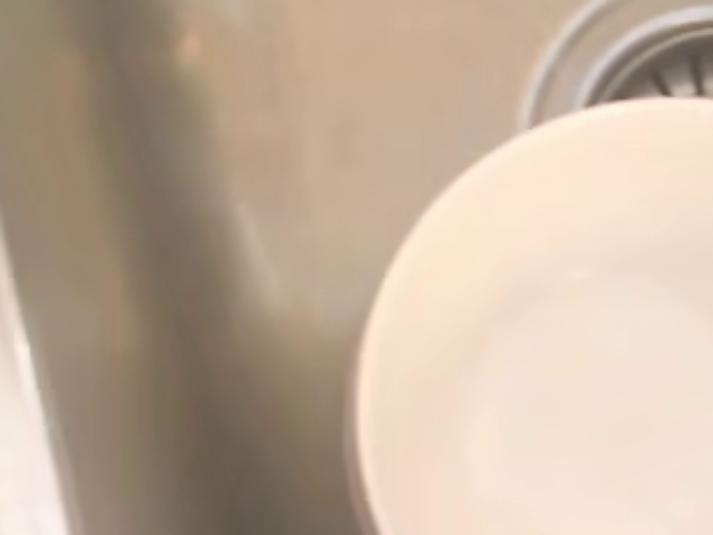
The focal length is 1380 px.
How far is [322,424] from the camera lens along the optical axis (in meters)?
0.388

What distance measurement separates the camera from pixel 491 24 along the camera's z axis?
1.319 ft

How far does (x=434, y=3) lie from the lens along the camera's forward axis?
0.403 meters

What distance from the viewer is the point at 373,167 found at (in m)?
0.397

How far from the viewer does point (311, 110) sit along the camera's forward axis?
39.9 cm

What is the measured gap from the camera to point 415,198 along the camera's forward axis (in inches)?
15.54

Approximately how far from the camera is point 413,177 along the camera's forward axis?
396 millimetres

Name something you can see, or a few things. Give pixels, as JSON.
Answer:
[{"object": "white bowl", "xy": [681, 429]}]
